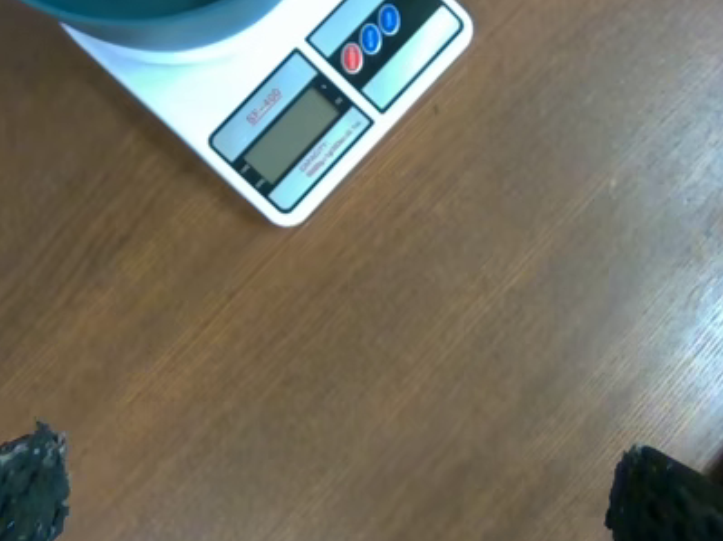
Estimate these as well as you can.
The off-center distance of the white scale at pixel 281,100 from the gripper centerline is 3.4 cm left.
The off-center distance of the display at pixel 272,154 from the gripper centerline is 3.9 cm left.
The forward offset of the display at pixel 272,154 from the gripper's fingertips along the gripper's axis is 22.5 cm.
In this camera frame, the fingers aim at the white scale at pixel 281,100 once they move up.
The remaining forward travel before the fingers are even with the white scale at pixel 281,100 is 23.8 cm.
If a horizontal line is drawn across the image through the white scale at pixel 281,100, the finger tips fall below it.
